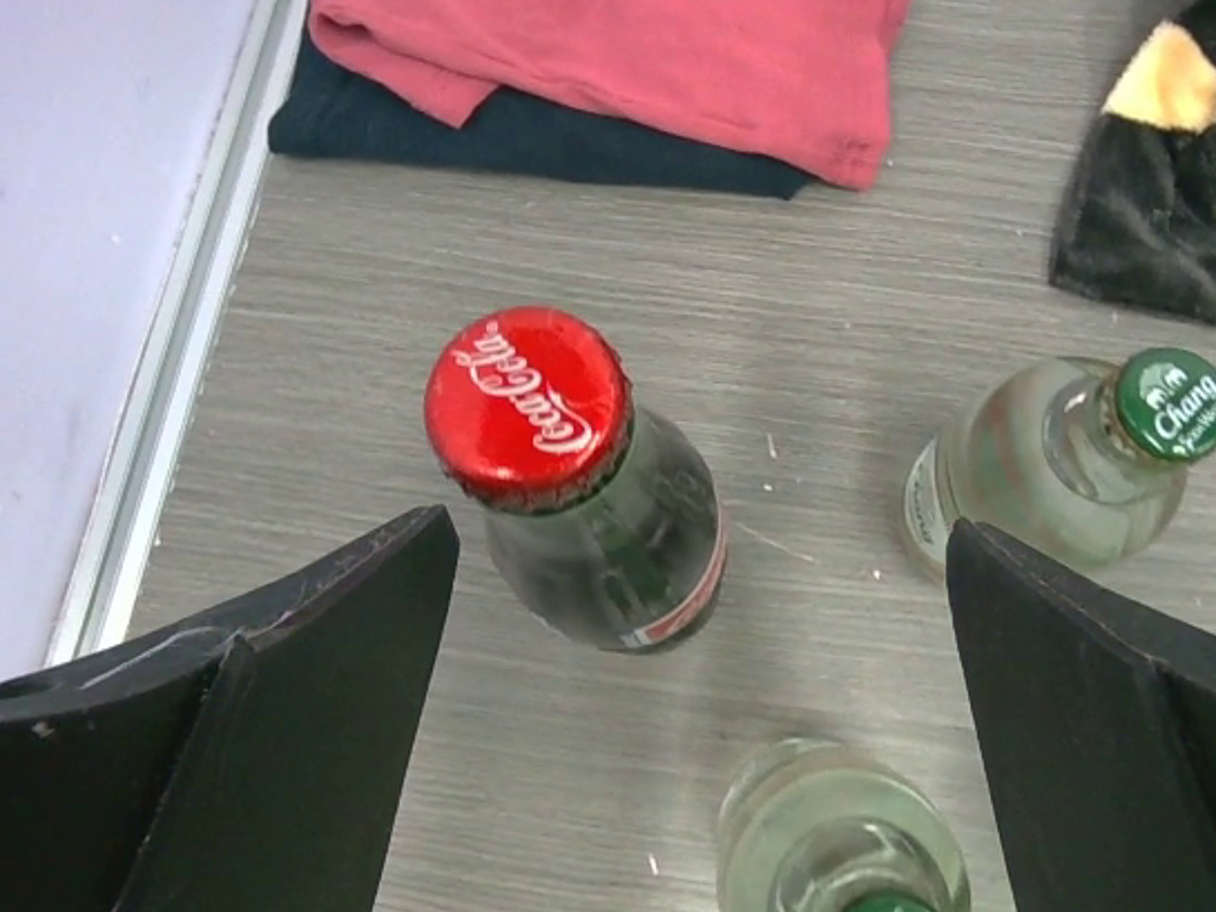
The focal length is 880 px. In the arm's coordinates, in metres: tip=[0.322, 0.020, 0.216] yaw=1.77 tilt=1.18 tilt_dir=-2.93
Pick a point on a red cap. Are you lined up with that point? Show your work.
Red cap: at (525, 395)
Spot straight below the gripper: (702, 575)
Error right in the image ≈ -0.022 m
Error up in the image ≈ 0.009 m
Image right, in the arm's axes = (cos(yaw), sin(yaw)) = (cos(1.77), sin(1.77)) = (-0.198, 0.980)
Image up, in the arm's axes = (-sin(yaw), cos(yaw)) = (-0.980, -0.198)
Move = error right × image right + error up × image up = -0.022 × (-0.198, 0.980) + 0.009 × (-0.980, -0.198) = (-0.004, -0.023) m
Target = tip + move = (0.322, 0.020) + (-0.004, -0.023) = (0.318, -0.003) m
Length of the move = √((-0.004)² + (-0.023)²) = 0.023 m
Lined up (within 0.02 m)? 0.023 ≥ 0.02, so no
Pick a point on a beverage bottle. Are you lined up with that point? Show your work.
Beverage bottle: at (614, 576)
Spot straight below the gripper: (702, 575)
Error right in the image ≈ -0.016 m
Error up in the image ≈ -0.005 m
Image right, in the arm's axes = (cos(yaw), sin(yaw)) = (cos(1.77), sin(1.77)) = (-0.198, 0.980)
Image up, in the arm's axes = (-sin(yaw), cos(yaw)) = (-0.980, -0.198)
Move = error right × image right + error up × image up = -0.016 × (-0.198, 0.980) + (-0.005) × (-0.980, -0.198) = (0.008, -0.015) m
Target = tip + move = (0.322, 0.020) + (0.008, -0.015) = (0.330, 0.005) m
Length of the move = √(0.008² + (-0.015)²) = 0.017 m
Lined up (within 0.02 m)? 0.017 < 0.02, so yes
